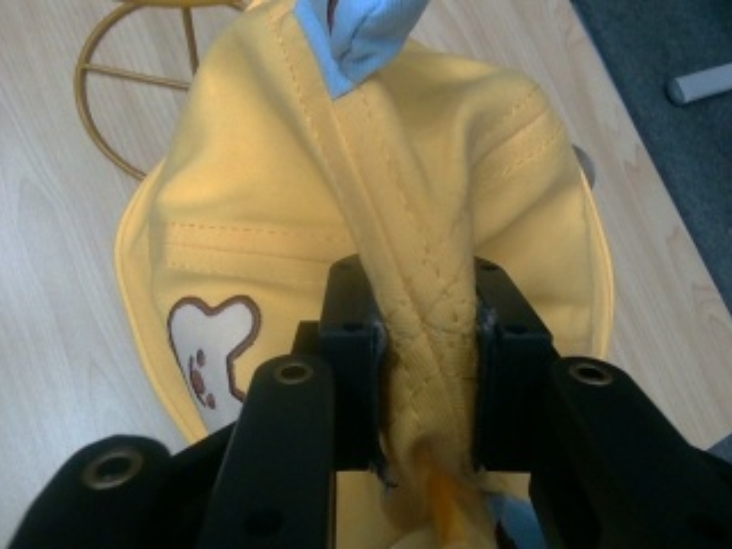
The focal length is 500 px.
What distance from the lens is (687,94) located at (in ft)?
4.10

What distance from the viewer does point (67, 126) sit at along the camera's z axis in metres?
0.33

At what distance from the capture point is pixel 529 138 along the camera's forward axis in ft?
0.46

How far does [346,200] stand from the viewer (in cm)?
9.0

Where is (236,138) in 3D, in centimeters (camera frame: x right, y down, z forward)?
(-3.3, -3.5, 12.9)

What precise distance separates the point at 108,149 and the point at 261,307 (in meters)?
0.27

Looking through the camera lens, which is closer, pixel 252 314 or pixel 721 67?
pixel 252 314

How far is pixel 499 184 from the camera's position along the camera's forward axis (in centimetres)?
13.8

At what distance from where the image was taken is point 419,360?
0.09m

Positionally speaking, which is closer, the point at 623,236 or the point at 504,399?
the point at 504,399

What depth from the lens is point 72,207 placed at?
0.32 meters

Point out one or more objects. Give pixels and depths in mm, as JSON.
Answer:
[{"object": "hat", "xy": [257, 229], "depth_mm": 126}, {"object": "stitched yellow brim", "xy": [417, 309], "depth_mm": 87}]

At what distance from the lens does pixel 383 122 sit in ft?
0.29

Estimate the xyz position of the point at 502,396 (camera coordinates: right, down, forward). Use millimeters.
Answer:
(22, 20, 80)

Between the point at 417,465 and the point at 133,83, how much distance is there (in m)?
0.35

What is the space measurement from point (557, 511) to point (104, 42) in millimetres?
400

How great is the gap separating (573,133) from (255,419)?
436 millimetres
